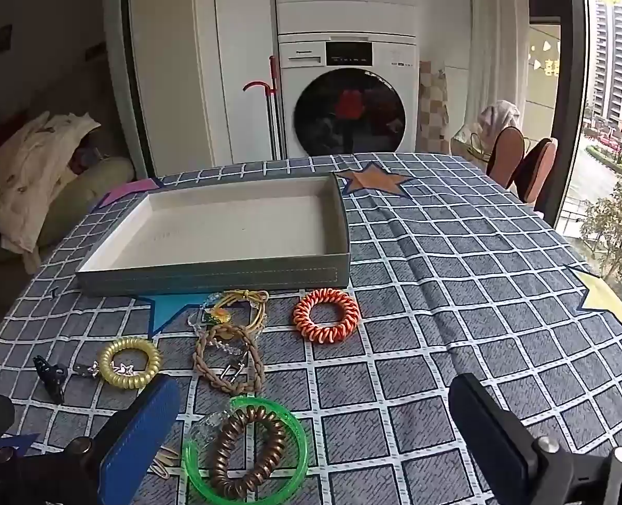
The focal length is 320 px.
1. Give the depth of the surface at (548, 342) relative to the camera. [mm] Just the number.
211
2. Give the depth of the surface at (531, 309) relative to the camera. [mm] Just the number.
246
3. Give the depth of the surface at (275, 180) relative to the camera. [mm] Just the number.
446
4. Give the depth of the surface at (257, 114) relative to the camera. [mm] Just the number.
1358
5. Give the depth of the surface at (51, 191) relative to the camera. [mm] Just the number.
869
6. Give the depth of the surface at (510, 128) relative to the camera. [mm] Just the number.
803
